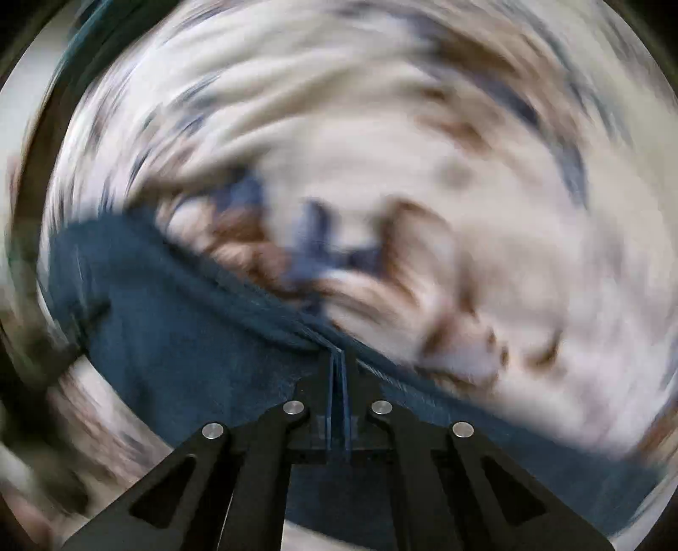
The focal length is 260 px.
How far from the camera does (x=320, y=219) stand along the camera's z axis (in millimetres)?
143

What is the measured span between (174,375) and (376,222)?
0.165 m

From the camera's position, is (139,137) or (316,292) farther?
(139,137)

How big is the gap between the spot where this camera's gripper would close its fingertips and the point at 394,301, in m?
0.041

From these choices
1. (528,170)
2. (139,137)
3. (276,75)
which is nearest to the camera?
(528,170)

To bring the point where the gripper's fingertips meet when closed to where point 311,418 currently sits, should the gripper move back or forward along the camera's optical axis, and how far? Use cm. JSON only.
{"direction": "back", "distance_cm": 5.4}

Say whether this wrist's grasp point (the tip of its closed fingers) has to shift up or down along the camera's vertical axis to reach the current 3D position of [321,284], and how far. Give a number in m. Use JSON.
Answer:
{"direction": "up", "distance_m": 0.038}

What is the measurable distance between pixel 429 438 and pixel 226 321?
127mm

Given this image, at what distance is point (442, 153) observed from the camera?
0.393 ft

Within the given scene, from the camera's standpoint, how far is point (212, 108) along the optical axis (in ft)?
0.552

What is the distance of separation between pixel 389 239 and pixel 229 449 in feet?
0.383

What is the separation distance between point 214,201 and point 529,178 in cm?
20.3

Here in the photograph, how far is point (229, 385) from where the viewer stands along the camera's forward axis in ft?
0.461

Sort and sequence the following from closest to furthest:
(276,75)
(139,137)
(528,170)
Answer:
1. (528,170)
2. (276,75)
3. (139,137)

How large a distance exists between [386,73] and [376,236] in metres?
0.113

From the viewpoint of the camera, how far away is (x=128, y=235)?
0.586 ft

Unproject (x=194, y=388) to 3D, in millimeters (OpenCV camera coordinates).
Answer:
(-93, 67, 145)

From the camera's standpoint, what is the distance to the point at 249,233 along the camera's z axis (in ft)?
0.512

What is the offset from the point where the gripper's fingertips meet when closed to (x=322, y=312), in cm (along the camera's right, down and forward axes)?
(-0.8, -2.3, 1.0)

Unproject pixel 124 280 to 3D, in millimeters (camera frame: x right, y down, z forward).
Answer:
(-183, -6, 171)

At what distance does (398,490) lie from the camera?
0.155 feet

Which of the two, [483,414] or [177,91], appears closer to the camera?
[483,414]

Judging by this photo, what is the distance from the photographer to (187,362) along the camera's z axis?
150 millimetres

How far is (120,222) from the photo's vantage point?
0.183 metres

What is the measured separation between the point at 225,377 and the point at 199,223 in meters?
0.108

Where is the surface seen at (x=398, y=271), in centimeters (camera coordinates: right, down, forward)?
(3.2, -0.8, 13.1)
